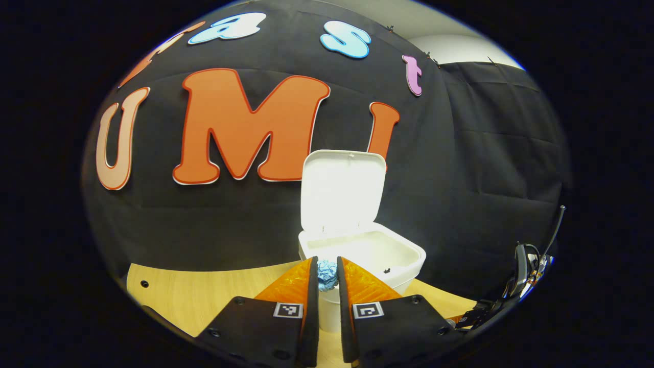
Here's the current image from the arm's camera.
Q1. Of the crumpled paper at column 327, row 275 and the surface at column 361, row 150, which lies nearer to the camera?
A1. Comparing the crumpled paper at column 327, row 275 and the surface at column 361, row 150, the smaller distance from the camera belongs to the crumpled paper at column 327, row 275.

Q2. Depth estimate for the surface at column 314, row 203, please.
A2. The distance from the camera to the surface at column 314, row 203 is 317 mm.

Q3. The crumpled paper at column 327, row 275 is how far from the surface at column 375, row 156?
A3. In the real scene, the surface at column 375, row 156 and the crumpled paper at column 327, row 275 are separated by 274 mm, point to point.

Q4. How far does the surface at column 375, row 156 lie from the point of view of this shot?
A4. Relative to the camera, the surface at column 375, row 156 sits at a depth of 318 mm.

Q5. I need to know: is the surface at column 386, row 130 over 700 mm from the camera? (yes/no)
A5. No.

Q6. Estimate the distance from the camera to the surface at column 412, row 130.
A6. Along the camera's viewing axis, the surface at column 412, row 130 is 561 mm out.

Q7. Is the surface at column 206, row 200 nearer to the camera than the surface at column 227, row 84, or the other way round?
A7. In this photo, of the surface at column 227, row 84 and the surface at column 206, row 200, the one closer to the camera is the surface at column 227, row 84.

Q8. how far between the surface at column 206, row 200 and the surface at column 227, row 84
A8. Between the surface at column 206, row 200 and the surface at column 227, row 84, the distance is 300 mm.

